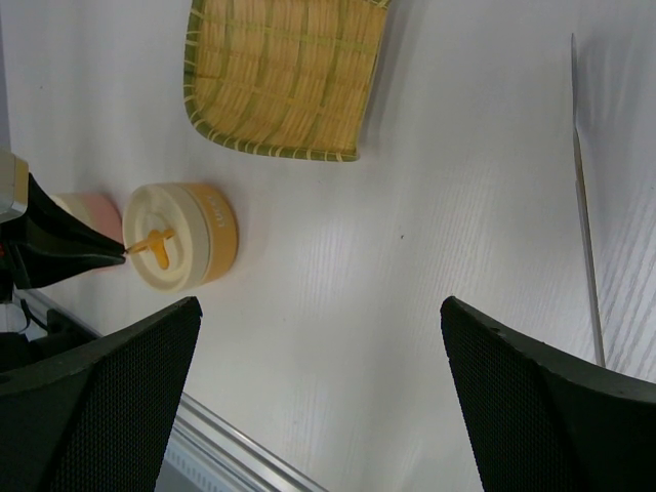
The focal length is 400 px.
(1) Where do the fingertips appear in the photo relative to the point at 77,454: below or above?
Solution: above
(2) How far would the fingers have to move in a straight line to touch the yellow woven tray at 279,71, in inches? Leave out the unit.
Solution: 11.3
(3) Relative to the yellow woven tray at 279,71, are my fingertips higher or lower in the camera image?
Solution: lower
